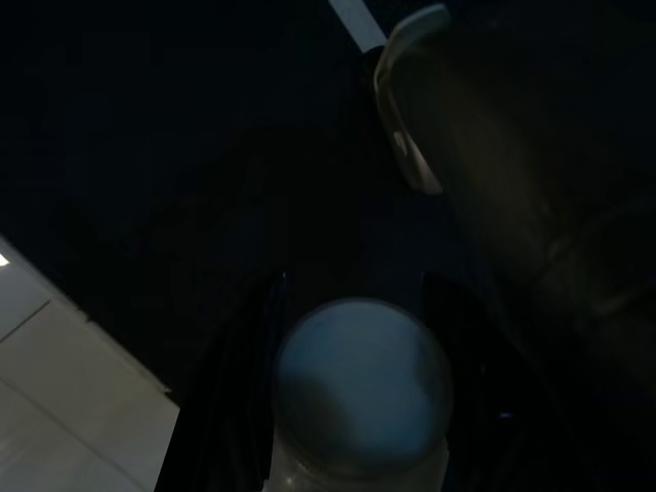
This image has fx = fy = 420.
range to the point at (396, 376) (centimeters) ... 8.4
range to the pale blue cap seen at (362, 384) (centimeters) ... 8.4
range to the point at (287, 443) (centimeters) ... 7.9
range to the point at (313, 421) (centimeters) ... 8.1
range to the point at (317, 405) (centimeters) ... 8.2
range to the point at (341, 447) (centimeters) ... 7.8
